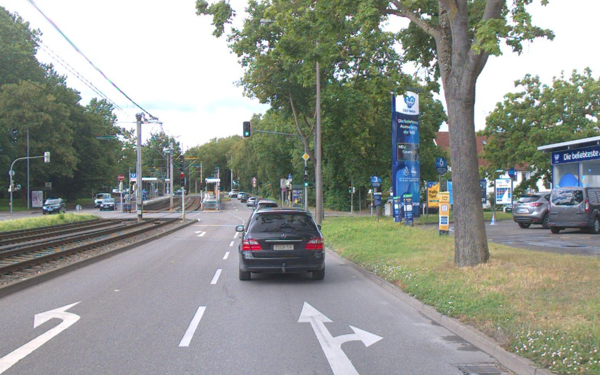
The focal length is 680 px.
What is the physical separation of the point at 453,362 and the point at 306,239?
251 inches

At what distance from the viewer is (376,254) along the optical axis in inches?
683

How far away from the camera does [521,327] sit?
7452mm

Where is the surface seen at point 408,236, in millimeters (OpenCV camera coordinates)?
(3463, 1504, 21556)

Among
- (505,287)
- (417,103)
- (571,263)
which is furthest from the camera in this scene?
(417,103)

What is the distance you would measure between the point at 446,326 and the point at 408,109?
32.9 m

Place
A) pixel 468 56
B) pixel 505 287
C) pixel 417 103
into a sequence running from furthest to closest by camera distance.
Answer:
1. pixel 417 103
2. pixel 468 56
3. pixel 505 287

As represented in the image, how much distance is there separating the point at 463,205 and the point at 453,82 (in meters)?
2.26

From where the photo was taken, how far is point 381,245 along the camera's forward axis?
766 inches

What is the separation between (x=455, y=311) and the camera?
29.5 ft

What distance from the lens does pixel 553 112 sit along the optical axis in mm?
46080

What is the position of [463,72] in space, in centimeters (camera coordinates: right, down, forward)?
(311, -209, 1295)

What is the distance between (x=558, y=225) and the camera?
2734cm

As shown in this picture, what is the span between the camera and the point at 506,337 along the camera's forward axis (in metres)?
7.20

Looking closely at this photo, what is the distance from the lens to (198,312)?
9916 mm

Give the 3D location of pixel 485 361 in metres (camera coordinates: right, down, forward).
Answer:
(1.90, 1.69, 6.88)

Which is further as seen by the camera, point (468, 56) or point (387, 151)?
point (387, 151)

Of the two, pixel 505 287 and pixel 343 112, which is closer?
pixel 505 287

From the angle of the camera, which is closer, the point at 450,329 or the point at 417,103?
the point at 450,329

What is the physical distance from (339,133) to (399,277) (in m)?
35.4

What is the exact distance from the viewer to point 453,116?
13.0m

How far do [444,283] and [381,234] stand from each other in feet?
38.6

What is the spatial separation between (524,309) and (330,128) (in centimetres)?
3855
